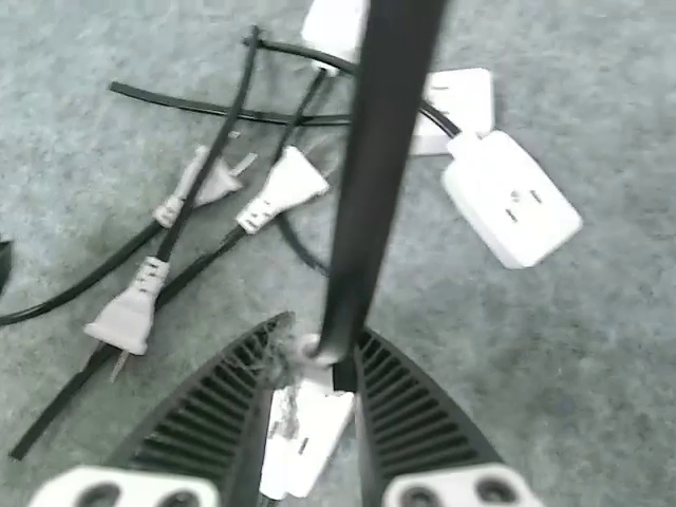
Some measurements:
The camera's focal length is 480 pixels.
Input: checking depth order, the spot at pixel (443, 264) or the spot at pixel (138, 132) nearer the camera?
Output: It's the spot at pixel (443, 264).
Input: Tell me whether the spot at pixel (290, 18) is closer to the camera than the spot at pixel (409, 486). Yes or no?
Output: no
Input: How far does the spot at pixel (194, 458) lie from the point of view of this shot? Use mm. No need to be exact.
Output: It's roughly 82 millimetres from the lens.
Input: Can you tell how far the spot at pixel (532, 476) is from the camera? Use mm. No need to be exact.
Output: 177 millimetres.
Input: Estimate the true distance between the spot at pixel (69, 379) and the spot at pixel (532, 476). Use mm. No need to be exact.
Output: Best guess: 196 millimetres.
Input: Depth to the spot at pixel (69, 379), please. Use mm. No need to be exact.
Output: The depth is 215 millimetres.
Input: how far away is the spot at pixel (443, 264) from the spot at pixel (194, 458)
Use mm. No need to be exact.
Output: I get 143 millimetres.
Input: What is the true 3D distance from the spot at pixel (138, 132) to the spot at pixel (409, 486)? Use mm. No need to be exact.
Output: Best guess: 229 millimetres.
